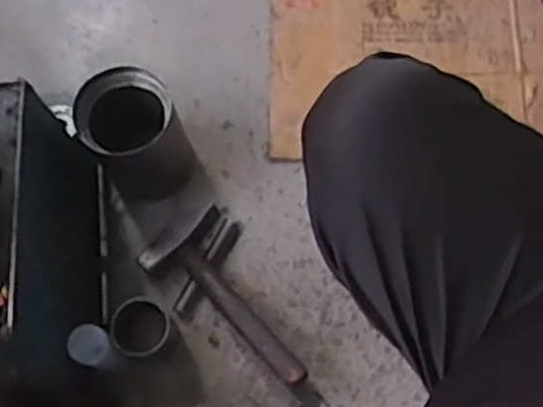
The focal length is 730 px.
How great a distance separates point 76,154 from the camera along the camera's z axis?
3.225 ft

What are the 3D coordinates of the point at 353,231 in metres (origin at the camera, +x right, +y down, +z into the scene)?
(0.061, 0.021, 0.541)

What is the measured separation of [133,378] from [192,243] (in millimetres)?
189

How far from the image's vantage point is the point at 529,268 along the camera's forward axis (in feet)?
1.703

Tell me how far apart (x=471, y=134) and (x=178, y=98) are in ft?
2.042

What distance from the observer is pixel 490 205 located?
20.43 inches

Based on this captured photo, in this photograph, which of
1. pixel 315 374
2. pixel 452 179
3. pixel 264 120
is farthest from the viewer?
pixel 264 120

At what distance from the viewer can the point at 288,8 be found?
109.3 centimetres

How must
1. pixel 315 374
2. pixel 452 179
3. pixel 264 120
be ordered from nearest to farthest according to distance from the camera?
pixel 452 179
pixel 315 374
pixel 264 120

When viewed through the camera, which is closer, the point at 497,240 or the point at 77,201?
the point at 497,240

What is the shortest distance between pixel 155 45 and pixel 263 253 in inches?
14.30

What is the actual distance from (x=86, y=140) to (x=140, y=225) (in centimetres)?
16.8

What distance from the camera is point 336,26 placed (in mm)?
1105

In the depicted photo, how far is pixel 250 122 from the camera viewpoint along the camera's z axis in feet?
3.500

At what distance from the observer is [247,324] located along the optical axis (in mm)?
905

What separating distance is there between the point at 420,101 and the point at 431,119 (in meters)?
0.016

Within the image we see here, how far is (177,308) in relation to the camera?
0.970 meters

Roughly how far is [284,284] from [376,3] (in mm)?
448

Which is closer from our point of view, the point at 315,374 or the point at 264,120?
the point at 315,374

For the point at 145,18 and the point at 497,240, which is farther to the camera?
the point at 145,18

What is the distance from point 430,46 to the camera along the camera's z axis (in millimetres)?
1094

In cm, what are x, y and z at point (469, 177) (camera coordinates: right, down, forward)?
(14.2, -1.9, 52.0)

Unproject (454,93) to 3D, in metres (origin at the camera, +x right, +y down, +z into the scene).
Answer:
(0.138, -0.082, 0.545)
